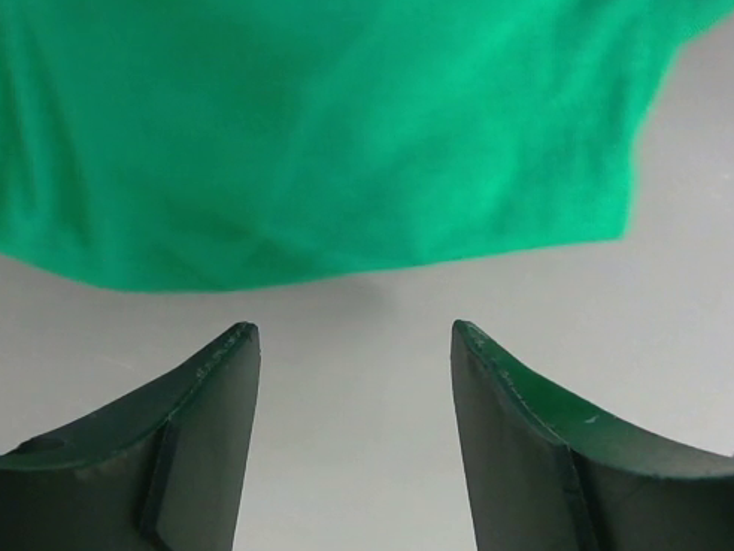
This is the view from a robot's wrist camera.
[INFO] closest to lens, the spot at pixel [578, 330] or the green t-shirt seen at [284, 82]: the green t-shirt seen at [284, 82]
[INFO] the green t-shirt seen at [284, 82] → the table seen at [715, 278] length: 0.162 m
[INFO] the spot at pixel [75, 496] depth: 0.054 m
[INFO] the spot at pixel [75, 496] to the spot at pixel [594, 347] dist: 0.184 m
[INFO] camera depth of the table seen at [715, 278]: 0.204 m
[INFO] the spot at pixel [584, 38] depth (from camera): 0.152 m
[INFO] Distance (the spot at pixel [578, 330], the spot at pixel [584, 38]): 0.095 m
